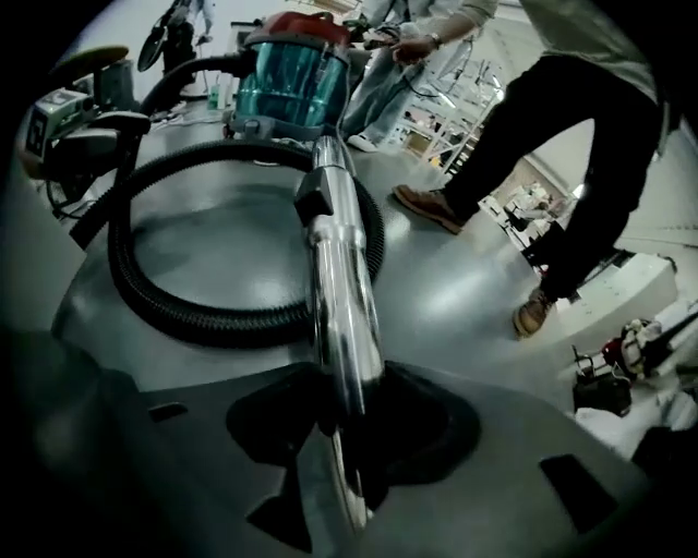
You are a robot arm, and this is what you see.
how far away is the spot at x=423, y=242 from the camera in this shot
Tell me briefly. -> About 344 mm.
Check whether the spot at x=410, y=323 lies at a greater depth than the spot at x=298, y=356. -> Yes.
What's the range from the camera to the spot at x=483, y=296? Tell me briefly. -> Roughly 330 mm.
